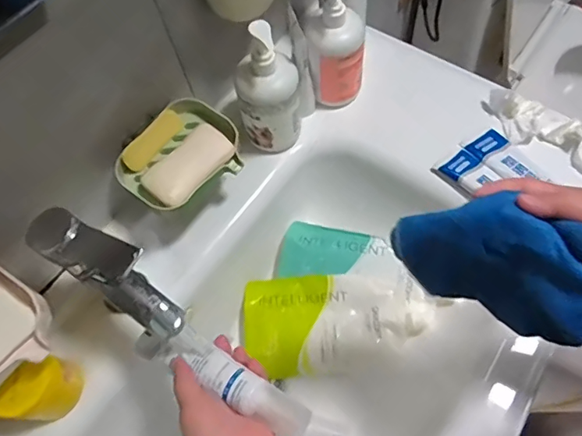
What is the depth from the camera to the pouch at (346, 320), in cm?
65.6
